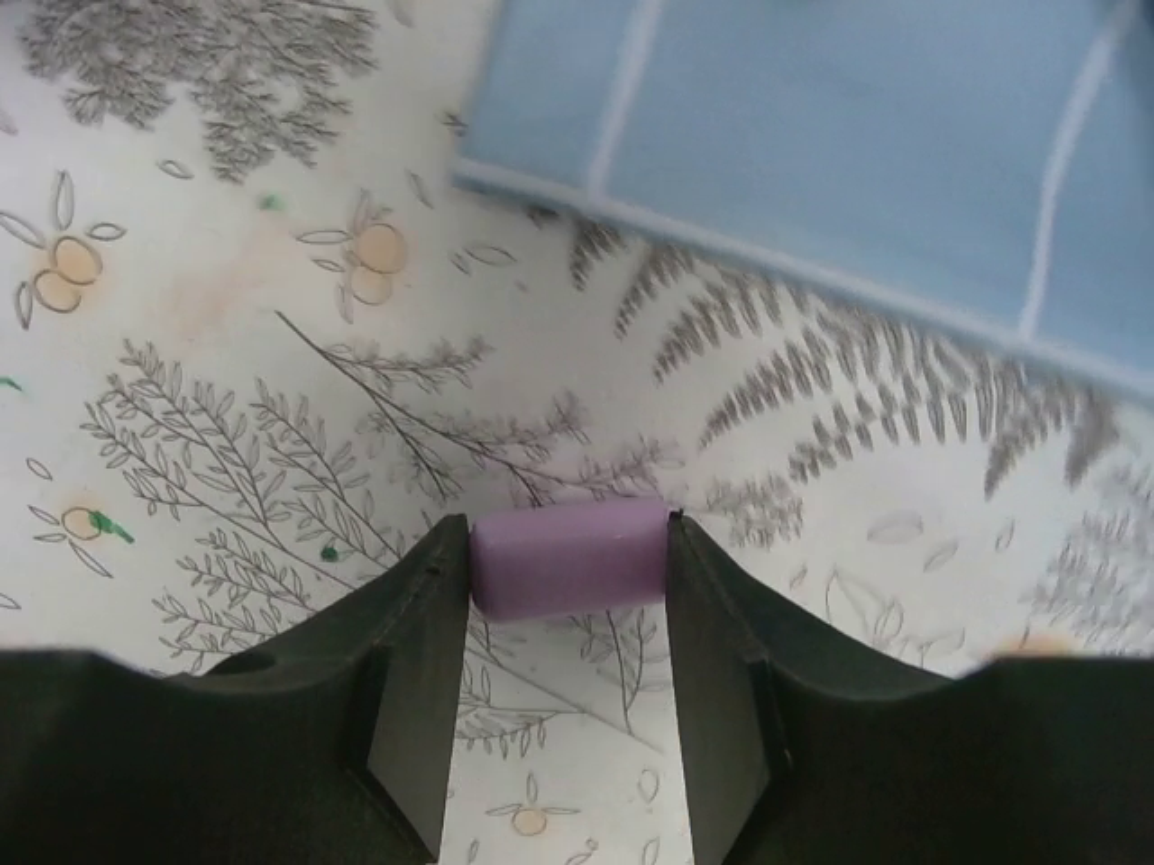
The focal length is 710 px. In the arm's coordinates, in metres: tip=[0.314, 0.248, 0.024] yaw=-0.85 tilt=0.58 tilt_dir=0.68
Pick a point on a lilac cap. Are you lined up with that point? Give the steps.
Lilac cap: at (559, 559)
Where the gripper would land: (571, 531)
Offset right in the image ≈ -0.002 m
Offset up in the image ≈ -0.002 m
Image right, in the arm's axes = (cos(yaw), sin(yaw)) = (cos(-0.85), sin(-0.85)) = (0.660, -0.751)
Image up, in the arm's axes = (-sin(yaw), cos(yaw)) = (0.751, 0.660)
Move = offset right · image right + offset up · image up = -0.002 · (0.660, -0.751) + (-0.002) · (0.751, 0.660) = (-0.003, 0.000) m
New position = tip + move = (0.314, 0.248) + (-0.003, 0.000) = (0.311, 0.248) m
Length of the move = √((-0.003)² + 0.000²) = 0.003 m
Lined up (within 0.02 m)? 0.003 < 0.02, so yes
